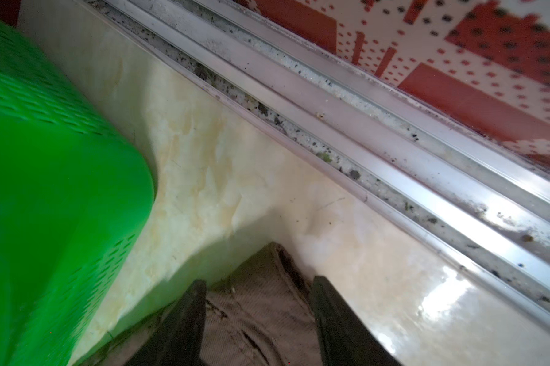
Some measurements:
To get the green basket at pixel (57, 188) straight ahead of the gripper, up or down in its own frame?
It's up.
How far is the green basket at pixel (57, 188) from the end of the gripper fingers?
That's about 9.5 cm.
